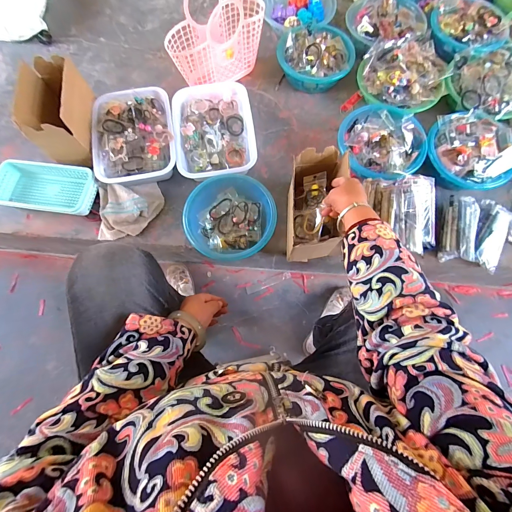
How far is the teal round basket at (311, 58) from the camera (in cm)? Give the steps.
Opposite edges: (276, 57), (355, 57)
True span ≈ 24.3 cm
Span in pixels = 355 − 276 = 79 px
Focal length ≈ 280 px
Depth = focal length × true span ÷ span in pixels = 280 × 24.3 ÷ 79 = 86.1 cm
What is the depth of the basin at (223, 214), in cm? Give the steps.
Opposite edges: (181, 218), (277, 217)
True span ≈ 24.0 cm
Span in pixels = √((277 − 181)² + (218 − 217)²) = 96 px
Depth = focal length × true span ÷ span in pixels = 280 × 24.0 ÷ 96 = 70.0 cm
